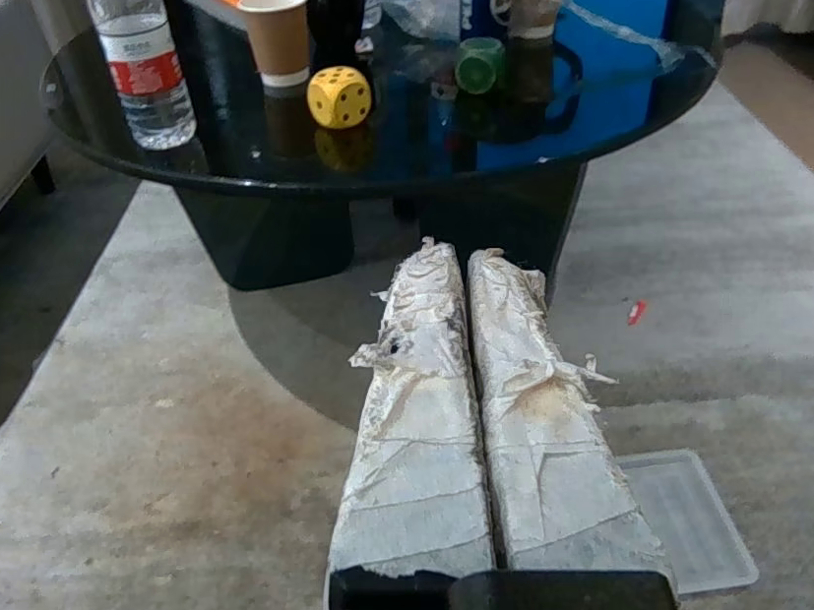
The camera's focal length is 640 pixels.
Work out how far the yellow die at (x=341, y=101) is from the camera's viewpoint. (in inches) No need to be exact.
26
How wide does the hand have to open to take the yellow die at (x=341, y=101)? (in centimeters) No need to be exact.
7
